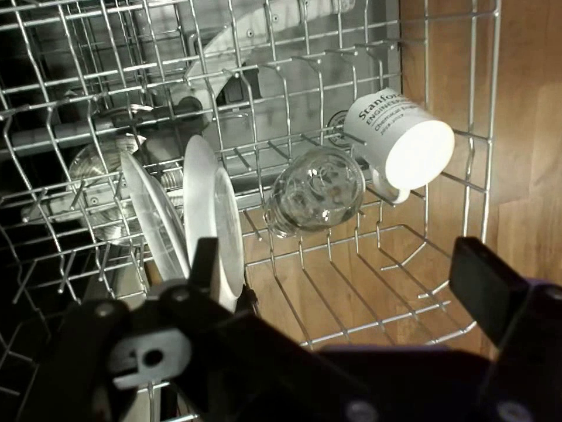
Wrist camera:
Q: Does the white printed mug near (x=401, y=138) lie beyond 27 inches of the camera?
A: no
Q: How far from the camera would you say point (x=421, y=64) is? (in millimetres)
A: ~1138 millimetres
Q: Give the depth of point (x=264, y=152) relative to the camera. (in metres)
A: ~0.533 metres
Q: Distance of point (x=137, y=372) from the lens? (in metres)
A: ~0.111 metres
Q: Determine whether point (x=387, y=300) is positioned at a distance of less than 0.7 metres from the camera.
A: no
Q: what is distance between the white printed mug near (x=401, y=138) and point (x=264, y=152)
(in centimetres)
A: ~17.2 centimetres
